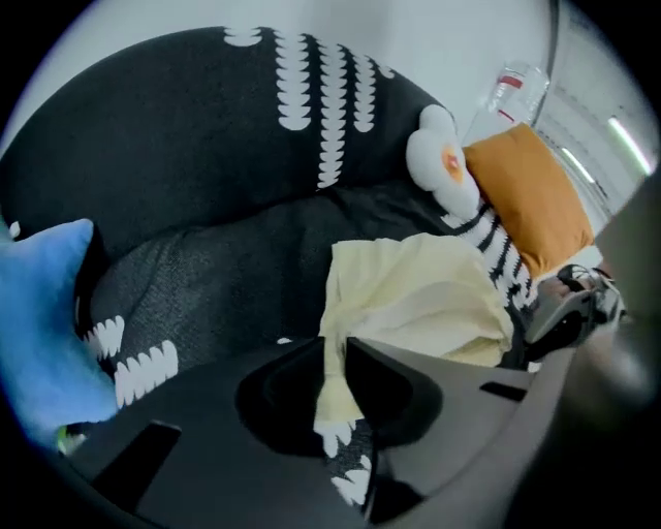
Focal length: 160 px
farther from viewpoint the surface at [189, 235] vs the surface at [414, 176]:
The surface at [414, 176]
nearer item, the surface at [310, 200] vs the surface at [305, 259]:
The surface at [305, 259]
the surface at [304, 256] observed depth:
0.197 m
the surface at [372, 160] camera distance:
0.293 m
the surface at [462, 236] camera distance:
0.301 m
distance from the surface at [305, 259] to the surface at [372, 160]:
0.265 m
3D distance between the surface at [304, 256] and the surface at [189, 235]:
0.167 m
